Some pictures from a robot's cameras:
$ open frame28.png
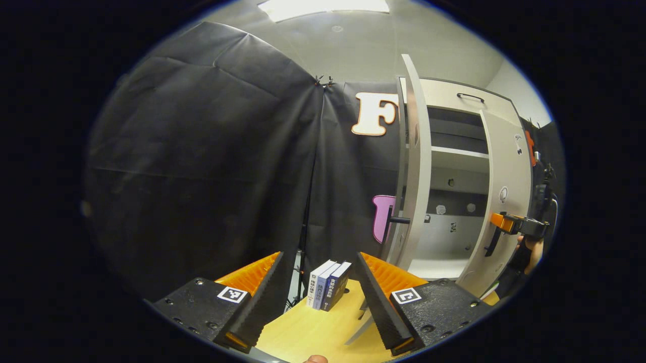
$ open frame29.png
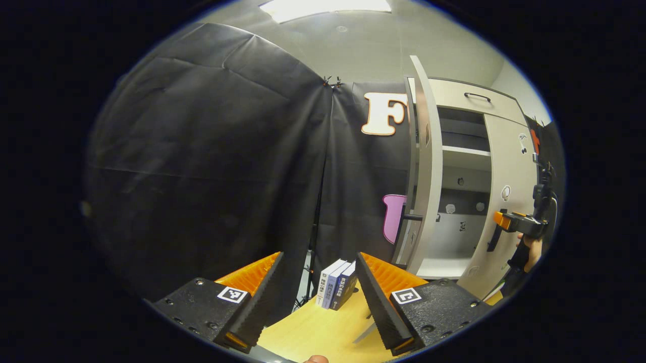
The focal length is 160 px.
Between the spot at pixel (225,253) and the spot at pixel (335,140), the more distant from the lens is the spot at pixel (335,140).
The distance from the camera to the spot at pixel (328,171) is seventy-nine centimetres.
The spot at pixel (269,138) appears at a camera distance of forty-nine centimetres.
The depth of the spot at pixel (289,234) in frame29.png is sixty-three centimetres.
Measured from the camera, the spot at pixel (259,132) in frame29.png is forty-five centimetres away.
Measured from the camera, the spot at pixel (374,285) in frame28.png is eight centimetres away.
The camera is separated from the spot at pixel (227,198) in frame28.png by forty centimetres.
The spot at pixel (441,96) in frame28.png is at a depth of thirty-three centimetres.
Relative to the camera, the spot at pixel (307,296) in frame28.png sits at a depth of sixty centimetres.
